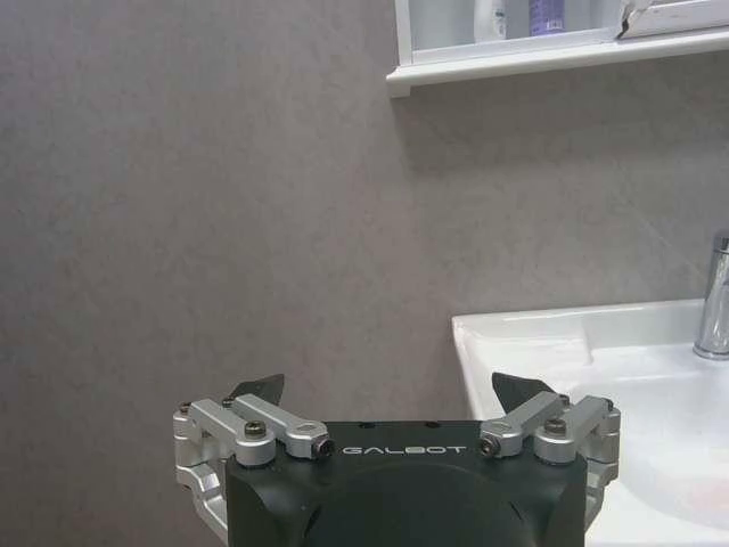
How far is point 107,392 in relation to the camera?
1.178ft

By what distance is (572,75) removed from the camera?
278 mm

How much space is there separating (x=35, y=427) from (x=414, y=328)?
328 mm

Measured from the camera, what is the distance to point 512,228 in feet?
1.002

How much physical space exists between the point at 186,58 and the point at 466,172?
20.1 centimetres

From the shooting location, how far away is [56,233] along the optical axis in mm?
329

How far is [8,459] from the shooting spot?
1.237 ft

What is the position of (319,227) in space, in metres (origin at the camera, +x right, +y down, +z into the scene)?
(-0.034, -0.036, 0.314)

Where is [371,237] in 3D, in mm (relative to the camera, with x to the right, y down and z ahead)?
(3, -29, 313)

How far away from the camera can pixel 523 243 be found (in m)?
0.307

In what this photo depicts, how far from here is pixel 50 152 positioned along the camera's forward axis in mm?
315

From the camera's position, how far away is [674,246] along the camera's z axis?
0.299m

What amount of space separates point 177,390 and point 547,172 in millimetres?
319

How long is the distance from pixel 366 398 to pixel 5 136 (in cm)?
32.1

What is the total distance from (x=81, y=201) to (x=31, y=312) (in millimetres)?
103

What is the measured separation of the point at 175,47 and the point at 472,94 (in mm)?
197

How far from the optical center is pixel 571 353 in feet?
0.985

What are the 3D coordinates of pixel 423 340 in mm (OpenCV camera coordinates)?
(40, 45, 328)
